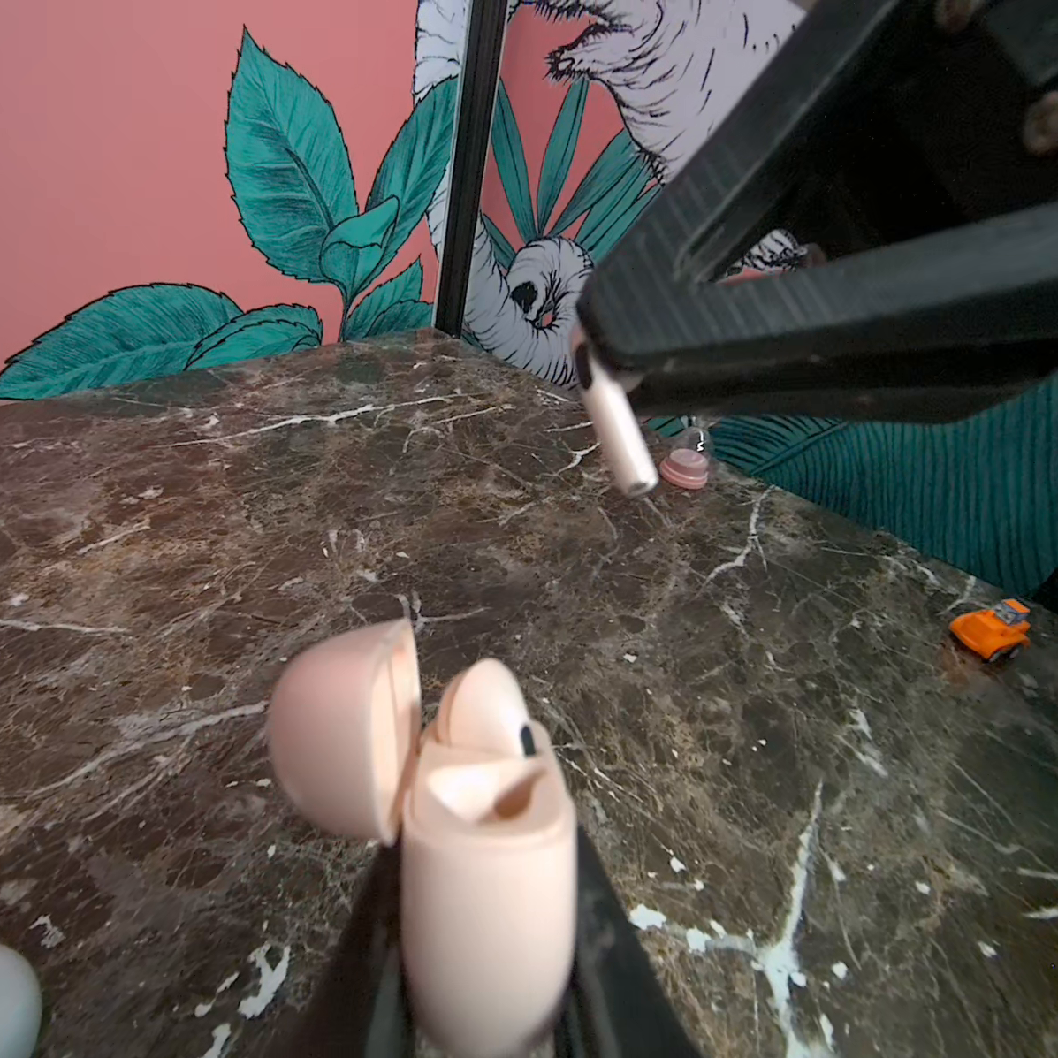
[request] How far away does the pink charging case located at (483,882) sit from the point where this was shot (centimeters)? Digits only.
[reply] 6.3
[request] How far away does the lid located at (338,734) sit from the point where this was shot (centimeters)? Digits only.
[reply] 7.0
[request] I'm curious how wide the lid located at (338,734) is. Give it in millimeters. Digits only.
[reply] 19
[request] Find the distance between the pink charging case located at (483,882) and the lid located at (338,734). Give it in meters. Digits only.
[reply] 0.022
